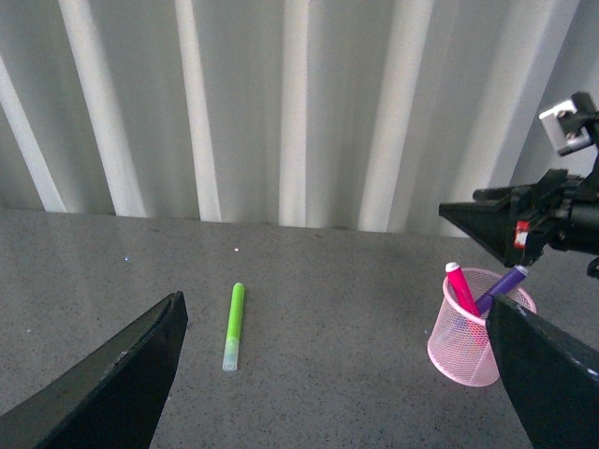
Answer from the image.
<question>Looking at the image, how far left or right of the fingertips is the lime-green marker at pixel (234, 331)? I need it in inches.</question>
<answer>left by 3.4 in</answer>
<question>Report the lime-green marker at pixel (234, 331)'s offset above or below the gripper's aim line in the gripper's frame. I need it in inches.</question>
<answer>down by 10.1 in</answer>
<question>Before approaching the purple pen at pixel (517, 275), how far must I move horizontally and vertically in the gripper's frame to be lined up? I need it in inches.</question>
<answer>right by 8.6 in, then down by 6.5 in</answer>
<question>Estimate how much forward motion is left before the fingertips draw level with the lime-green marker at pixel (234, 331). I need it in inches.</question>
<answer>9.7 in</answer>
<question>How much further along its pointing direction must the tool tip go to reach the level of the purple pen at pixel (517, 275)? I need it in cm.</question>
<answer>23.3 cm</answer>
